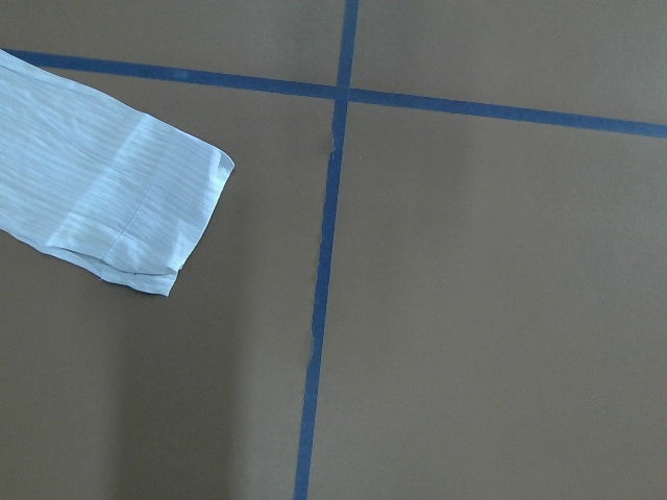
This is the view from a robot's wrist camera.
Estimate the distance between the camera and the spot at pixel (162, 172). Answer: 14 in, roughly.
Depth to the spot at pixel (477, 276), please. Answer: Estimated at 14 in.
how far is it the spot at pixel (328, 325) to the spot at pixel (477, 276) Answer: It's about 5 in.
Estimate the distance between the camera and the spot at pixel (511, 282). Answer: Roughly 14 in from the viewpoint.
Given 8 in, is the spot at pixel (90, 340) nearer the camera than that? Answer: no
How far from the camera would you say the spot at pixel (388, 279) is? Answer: Looks like 14 in.
